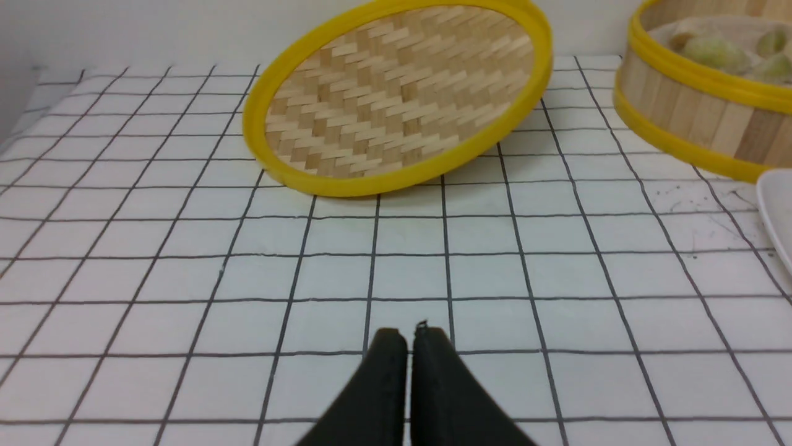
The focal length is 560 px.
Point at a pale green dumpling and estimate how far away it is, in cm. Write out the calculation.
Position in the image: (708, 50)
Opposite edges: (687, 42), (750, 63)
Size in pixels = √((750 - 687)² + (63 - 42)²) = 66 px
Actual size ≈ 5.5 cm
Depth = focal length · actual size / size in pixels = 560 · 5.5 / 66 = 46.7 cm
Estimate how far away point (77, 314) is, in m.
0.329
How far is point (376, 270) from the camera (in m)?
0.349
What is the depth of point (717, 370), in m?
0.283
